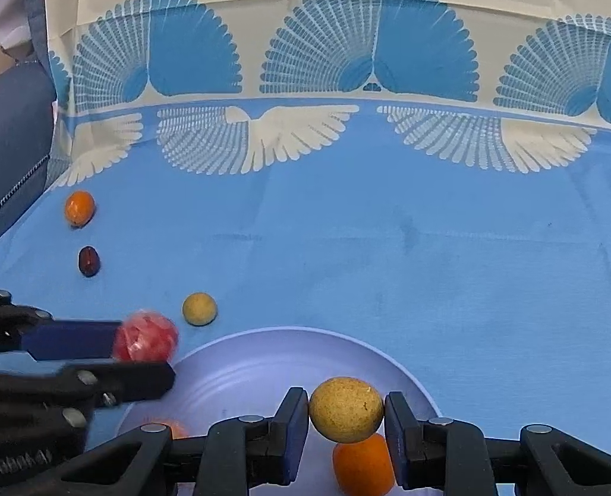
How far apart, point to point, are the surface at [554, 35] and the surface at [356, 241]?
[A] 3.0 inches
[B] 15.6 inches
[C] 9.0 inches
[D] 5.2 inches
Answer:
B
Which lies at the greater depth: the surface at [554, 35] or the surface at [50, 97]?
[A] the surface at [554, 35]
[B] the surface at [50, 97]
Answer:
B
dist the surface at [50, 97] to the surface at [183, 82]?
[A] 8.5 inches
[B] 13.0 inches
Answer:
A
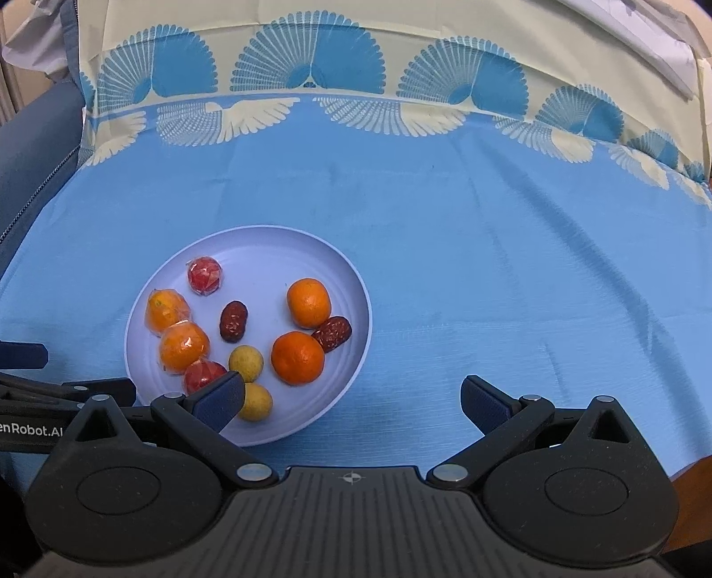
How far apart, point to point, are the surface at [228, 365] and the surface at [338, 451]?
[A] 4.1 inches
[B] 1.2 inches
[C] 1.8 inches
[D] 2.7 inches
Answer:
A
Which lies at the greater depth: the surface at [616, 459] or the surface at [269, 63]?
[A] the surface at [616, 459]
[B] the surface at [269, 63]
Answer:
B
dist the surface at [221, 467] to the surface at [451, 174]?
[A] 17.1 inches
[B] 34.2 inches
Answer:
A
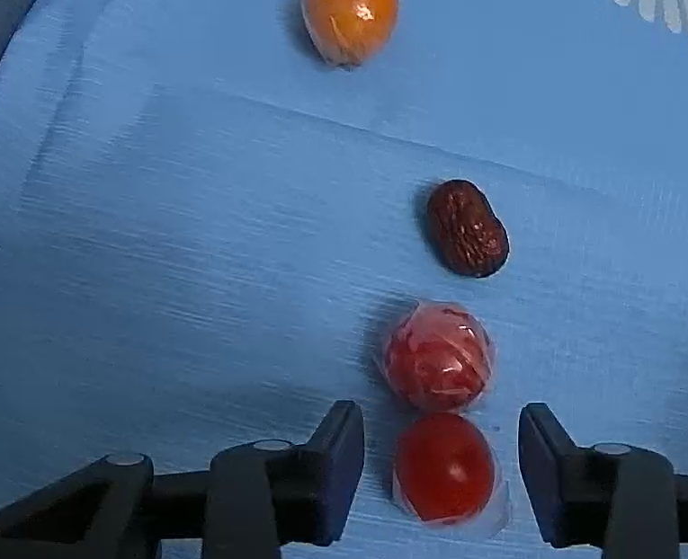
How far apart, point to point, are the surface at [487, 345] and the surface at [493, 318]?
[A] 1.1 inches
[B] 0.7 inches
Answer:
A
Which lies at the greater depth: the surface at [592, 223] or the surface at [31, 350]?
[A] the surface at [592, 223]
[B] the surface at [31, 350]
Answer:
A
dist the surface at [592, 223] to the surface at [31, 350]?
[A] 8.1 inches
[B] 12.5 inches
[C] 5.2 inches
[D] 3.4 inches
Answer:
A
